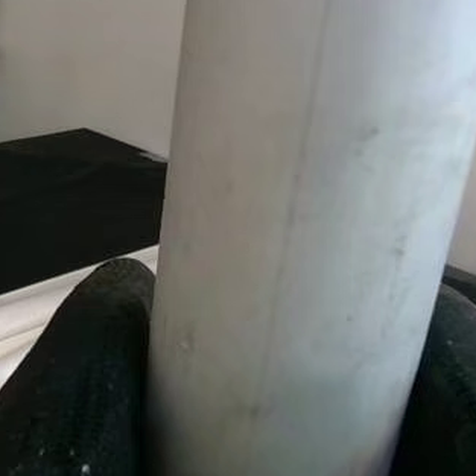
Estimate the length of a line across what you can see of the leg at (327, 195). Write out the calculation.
True size ≈ 2.9 cm
Endpoints: (168, 178), (458, 210)
Apparent size = √((458 - 168)² + (210 - 178)²) = 292 px
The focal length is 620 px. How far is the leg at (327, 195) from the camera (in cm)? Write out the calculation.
Depth = focal length · true size / apparent size = 620 · 2.9 / 292 = 6.2 cm
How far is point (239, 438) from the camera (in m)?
0.06
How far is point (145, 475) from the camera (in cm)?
7.3
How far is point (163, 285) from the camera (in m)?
0.07
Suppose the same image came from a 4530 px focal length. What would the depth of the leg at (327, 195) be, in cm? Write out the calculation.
Depth = focal length · true size / apparent size = 4530 · 2.9 / 292 = 45.0 cm
